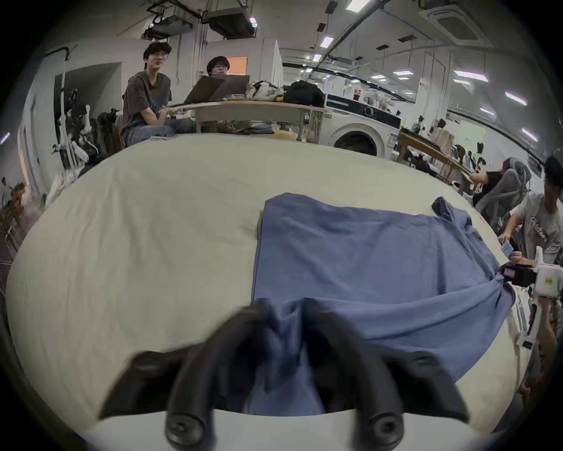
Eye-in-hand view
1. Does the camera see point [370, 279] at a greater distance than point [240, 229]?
No
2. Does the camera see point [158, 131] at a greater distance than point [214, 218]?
Yes
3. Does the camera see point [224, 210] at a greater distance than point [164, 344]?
Yes
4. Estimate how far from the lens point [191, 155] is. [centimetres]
43.9 centimetres
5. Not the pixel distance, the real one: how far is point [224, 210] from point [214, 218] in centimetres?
2.5 centimetres
